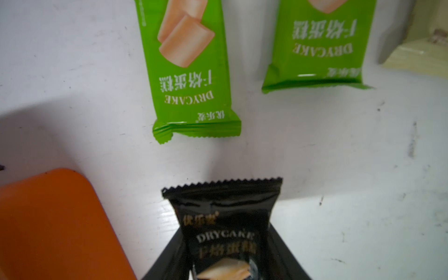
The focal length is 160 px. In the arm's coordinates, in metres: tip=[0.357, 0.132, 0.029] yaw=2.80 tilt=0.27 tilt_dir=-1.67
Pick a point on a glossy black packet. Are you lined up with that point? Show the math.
Glossy black packet: pixel (225, 225)
Spot straight below the gripper: (224, 228)
Error right in the picture ≈ 0.002 m
Error up in the picture ≈ 0.021 m
Picture right, in the arm's axes = (cos(yaw), sin(yaw)) = (cos(2.80), sin(2.80)) = (-0.942, 0.335)
Picture up, in the arm's axes = (-sin(yaw), cos(yaw)) = (-0.335, -0.942)
Move = error right × picture right + error up × picture up = 0.002 × (-0.942, 0.335) + 0.021 × (-0.335, -0.942) = (-0.009, -0.019) m
Goal = tip + move = (0.357, 0.132) + (-0.009, -0.019) = (0.348, 0.113) m
Distance to move = √((-0.009)² + (-0.019)²) = 0.021 m
Lined up (within 0.02 m)? 0.021 ≥ 0.02, so no
